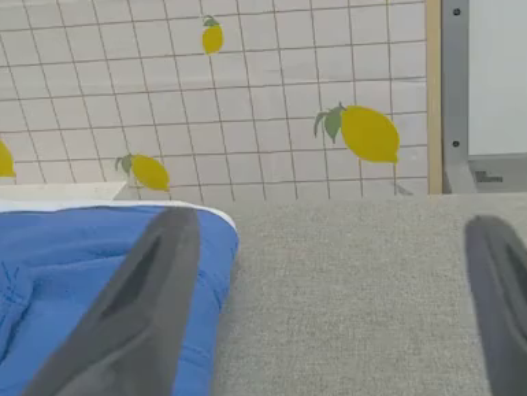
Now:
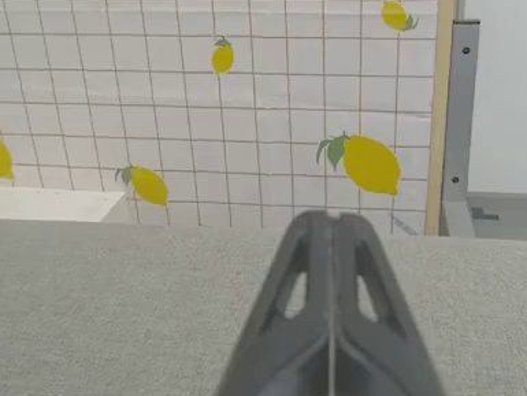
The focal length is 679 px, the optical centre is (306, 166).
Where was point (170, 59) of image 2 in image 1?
[160, 44]
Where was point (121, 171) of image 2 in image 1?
[121, 161]
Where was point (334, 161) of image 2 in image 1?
[332, 133]
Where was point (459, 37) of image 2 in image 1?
out of view
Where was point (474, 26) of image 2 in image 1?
out of view
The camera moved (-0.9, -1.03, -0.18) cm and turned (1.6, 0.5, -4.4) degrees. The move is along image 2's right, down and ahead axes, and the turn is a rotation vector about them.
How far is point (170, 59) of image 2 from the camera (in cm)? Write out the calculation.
In image 1: (160, 44)
Lens distortion: small
With the camera's turn undone = (160, 44) rotated by (-1.6, -0.5, 4.4) degrees = (164, 52)
Disparity in y = 52 - 59 = -7 px, too small to triangulate
Depth by eye: about 93.2 cm
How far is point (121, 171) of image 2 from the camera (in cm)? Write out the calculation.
In image 1: (121, 161)
Lens distortion: small
With the camera's turn undone = (121, 161) rotated by (-1.6, -0.5, 4.4) degrees = (115, 166)
Disparity in x = 115 - 121 = -6 px, too small to triangulate
Depth by eye: about 101.5 cm
